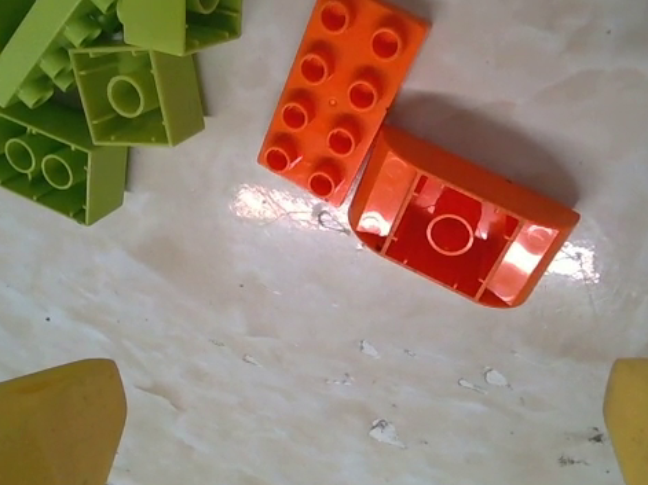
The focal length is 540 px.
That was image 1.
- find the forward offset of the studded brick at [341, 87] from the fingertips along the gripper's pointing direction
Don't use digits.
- Eighty-five millimetres
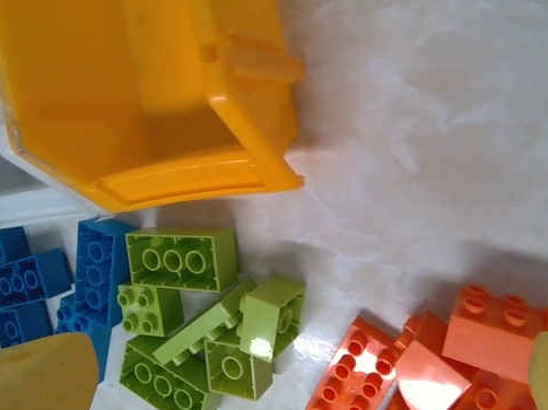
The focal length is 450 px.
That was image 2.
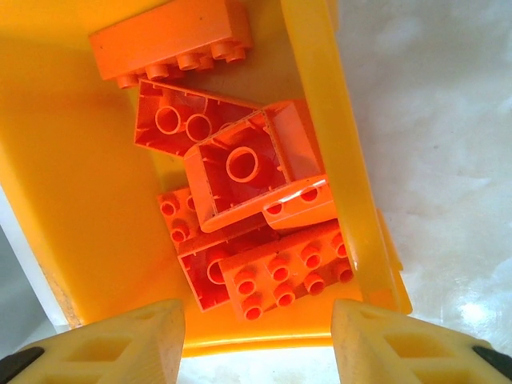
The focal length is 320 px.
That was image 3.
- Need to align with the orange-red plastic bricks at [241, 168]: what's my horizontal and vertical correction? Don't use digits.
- Six millimetres to the left and twenty-eight millimetres up
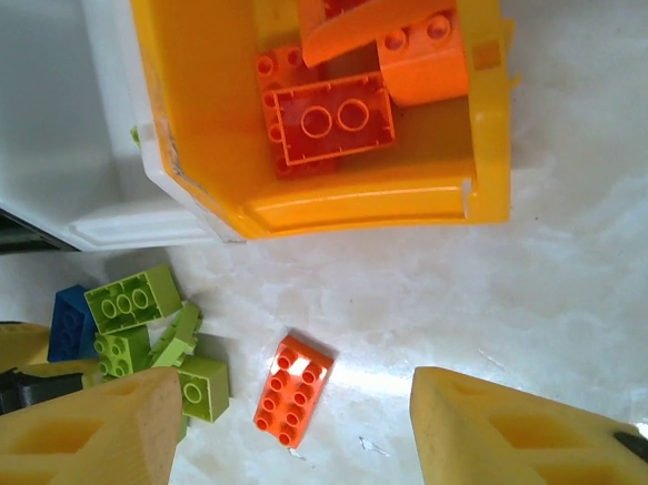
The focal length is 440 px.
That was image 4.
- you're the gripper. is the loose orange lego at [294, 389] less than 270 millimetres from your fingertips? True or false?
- True
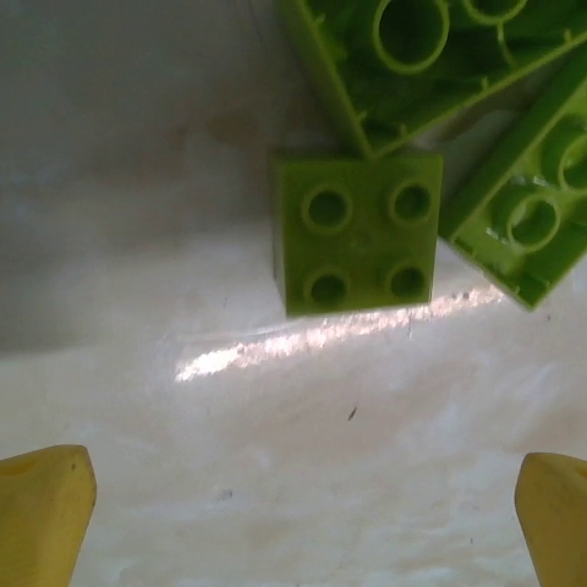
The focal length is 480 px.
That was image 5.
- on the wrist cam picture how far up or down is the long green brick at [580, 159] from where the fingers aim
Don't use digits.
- Fifty-three millimetres up
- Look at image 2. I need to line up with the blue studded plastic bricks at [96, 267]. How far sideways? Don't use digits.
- One hundred thirty-three millimetres to the left
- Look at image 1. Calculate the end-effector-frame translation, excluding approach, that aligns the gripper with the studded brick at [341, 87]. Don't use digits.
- Six millimetres to the left and twenty-nine millimetres up
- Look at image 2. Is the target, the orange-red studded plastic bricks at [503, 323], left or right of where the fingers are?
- Right
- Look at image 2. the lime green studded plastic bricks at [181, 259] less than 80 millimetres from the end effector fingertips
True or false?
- False
